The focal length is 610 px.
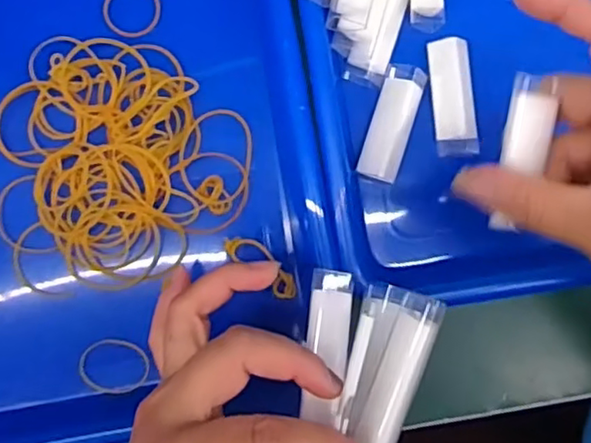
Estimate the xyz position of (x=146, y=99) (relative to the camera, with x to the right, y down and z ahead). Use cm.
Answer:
(-8.2, -6.8, 32.6)

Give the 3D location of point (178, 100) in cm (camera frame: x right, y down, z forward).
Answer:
(-6.5, -6.7, 32.6)

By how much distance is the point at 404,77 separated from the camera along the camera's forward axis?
12.79 inches

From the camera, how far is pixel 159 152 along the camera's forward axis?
313mm

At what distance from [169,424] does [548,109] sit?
0.194 m

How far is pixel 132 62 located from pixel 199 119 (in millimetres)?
51

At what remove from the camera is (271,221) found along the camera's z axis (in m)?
0.332

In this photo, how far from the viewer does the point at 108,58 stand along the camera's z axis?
1.078 feet

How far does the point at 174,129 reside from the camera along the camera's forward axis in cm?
32.6

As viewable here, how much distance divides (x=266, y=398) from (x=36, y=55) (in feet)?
0.693

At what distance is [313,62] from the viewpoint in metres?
0.312

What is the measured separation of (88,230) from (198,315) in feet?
0.319

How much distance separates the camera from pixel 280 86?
0.321 meters

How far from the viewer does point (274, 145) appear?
331mm

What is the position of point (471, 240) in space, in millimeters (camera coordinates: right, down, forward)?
(93, 8, 333)

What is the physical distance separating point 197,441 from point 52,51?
0.701 feet

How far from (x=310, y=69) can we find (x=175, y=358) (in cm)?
15.6

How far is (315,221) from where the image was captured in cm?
31.4
